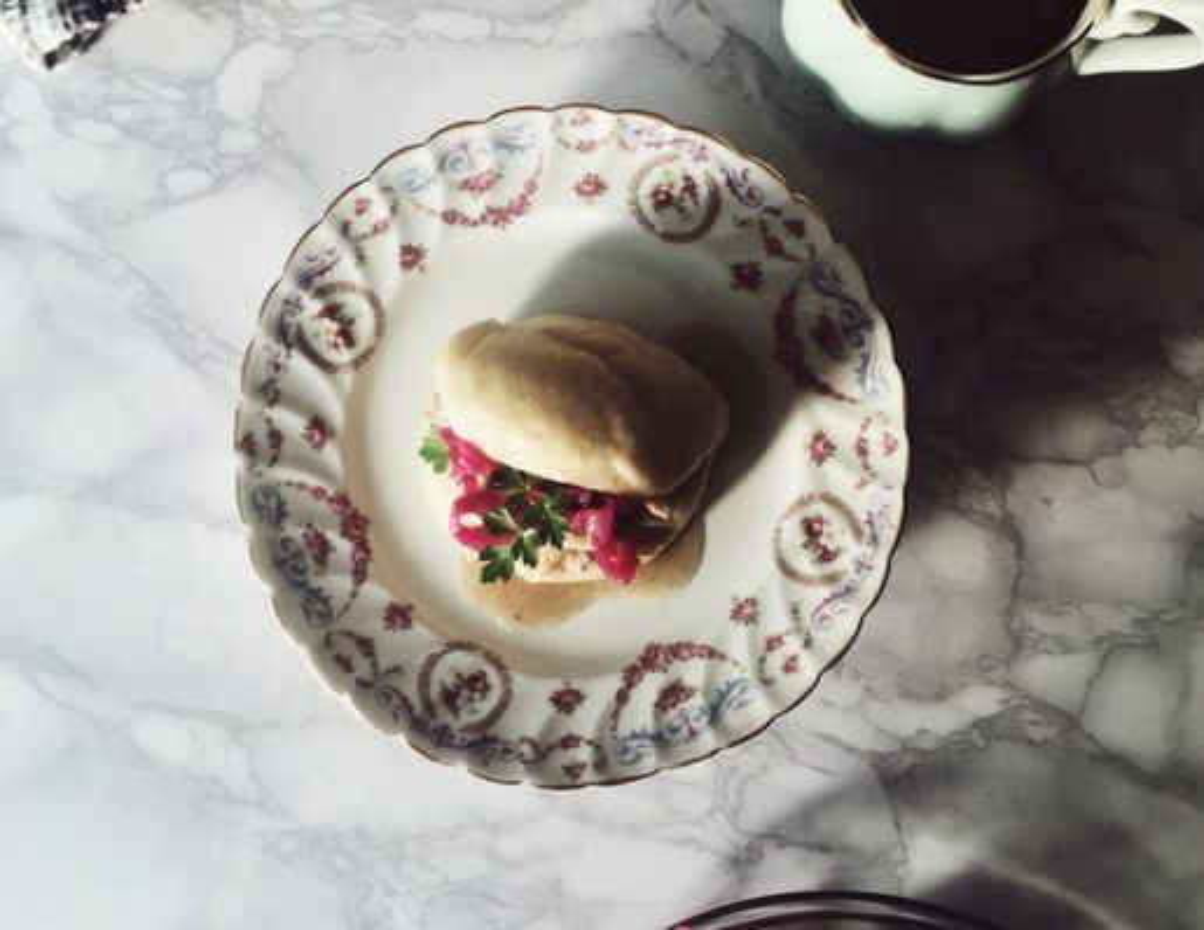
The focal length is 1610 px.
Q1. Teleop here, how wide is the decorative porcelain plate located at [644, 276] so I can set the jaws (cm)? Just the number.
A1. 20.6

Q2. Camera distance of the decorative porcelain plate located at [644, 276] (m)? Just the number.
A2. 0.500

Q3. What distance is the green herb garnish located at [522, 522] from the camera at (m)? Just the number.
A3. 0.464

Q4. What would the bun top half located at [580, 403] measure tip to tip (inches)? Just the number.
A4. 3.4

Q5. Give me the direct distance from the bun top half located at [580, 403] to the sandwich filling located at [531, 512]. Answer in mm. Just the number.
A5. 35

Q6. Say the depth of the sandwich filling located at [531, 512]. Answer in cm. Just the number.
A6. 46.4

